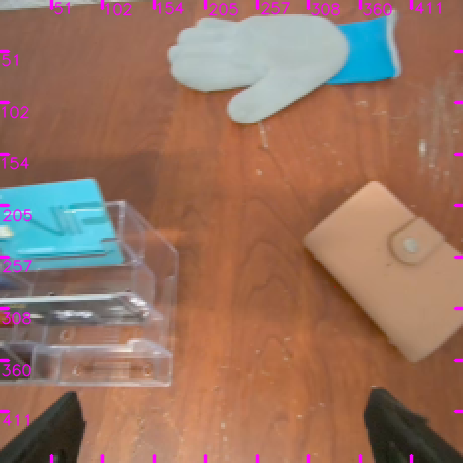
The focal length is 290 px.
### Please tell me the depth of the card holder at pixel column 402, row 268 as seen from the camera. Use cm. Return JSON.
{"result_cm": 20.0}

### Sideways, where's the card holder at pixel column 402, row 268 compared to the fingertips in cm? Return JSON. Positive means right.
{"right_cm": 12.7}

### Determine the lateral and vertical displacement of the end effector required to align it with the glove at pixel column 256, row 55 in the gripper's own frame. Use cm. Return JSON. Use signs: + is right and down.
{"right_cm": 3.8, "down_cm": -11.5}

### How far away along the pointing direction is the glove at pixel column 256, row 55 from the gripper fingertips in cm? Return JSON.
{"result_cm": 27.9}

